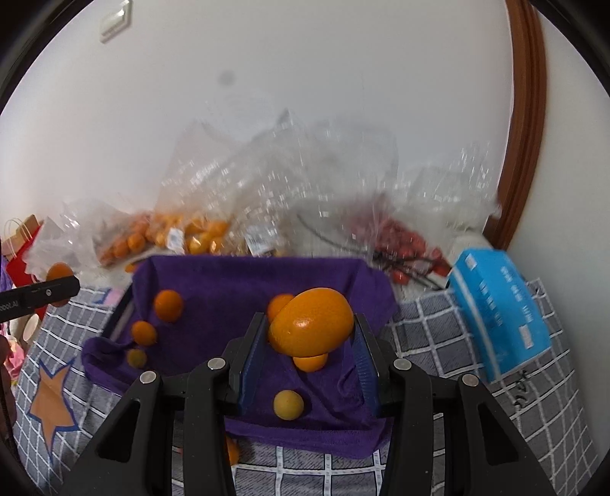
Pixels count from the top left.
### With +z pointing forward from the camera, does the blue tissue pack have the lesser z coordinate compared with the smooth oval orange at [314, 322]?
[A] yes [B] no
B

### Quick one: tapping the smooth oval orange at [314, 322] to move it farther from the blue tissue pack. right or left side, as seen in the image?
[A] left [B] right
B

### If a sonar at the camera pinged, whose echo would come back last, the smooth oval orange at [314, 322] or the blue tissue pack?
[A] the blue tissue pack [B] the smooth oval orange
A

### Which direction should a lid resting on the smooth oval orange at [314, 322] be shifted in the image to cover the blue tissue pack instead, right or left?
[A] right [B] left
A

